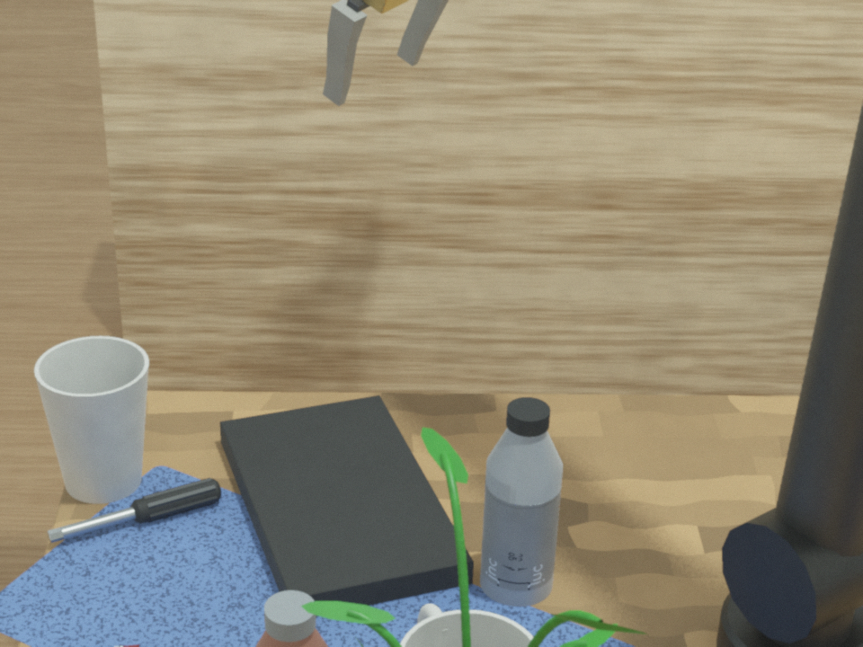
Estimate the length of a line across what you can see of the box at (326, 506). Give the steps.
Actual size: about 14.1 cm
Opposite edges: (252, 522), (430, 485)
Apparent size = sqrt((430 - 252)^2 + (522 - 485)^2) = 182 px
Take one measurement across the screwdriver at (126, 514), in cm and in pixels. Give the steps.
Actual size: about 13.6 cm
Opposite edges: (47, 537), (220, 488)
Apparent size = sqrt((220 - 47)^2 + (537 - 488)^2) = 180 px
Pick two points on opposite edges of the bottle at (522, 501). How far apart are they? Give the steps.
Actual size: about 5.2 cm
Opposite edges: (485, 499), (559, 504)
Apparent size = sqrt((559 - 485)^2 + (504 - 499)^2) = 74 px
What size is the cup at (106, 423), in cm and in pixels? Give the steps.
Actual size: about 12.9 cm
Opposite edges: (84, 338), (126, 496)
Apparent size = sqrt((126 - 84)^2 + (496 - 338)^2) = 163 px
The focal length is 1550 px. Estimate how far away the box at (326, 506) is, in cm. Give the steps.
Distance = focal length * actual size / apparent size = 1550 * 14.1 / 182 = 120.1 cm
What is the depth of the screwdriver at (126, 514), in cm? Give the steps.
Distance = focal length * actual size / apparent size = 1550 * 13.6 / 180 = 117.1 cm
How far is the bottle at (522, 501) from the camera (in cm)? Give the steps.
Distance = focal length * actual size / apparent size = 1550 * 5.2 / 74 = 108.9 cm
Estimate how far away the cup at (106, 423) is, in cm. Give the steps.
Distance = focal length * actual size / apparent size = 1550 * 12.9 / 163 = 122.7 cm
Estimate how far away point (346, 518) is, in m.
1.174
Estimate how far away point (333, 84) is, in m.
1.275
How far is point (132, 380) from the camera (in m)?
1.225
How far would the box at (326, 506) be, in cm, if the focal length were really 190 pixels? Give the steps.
Distance = focal length * actual size / apparent size = 190 * 14.1 / 182 = 14.7 cm
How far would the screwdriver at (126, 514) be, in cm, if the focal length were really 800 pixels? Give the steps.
Distance = focal length * actual size / apparent size = 800 * 13.6 / 180 = 60.4 cm
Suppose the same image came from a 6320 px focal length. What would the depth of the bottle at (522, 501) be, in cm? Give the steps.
Distance = focal length * actual size / apparent size = 6320 * 5.2 / 74 = 444.1 cm
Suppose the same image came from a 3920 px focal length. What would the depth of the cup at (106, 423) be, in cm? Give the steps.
Distance = focal length * actual size / apparent size = 3920 * 12.9 / 163 = 310.2 cm
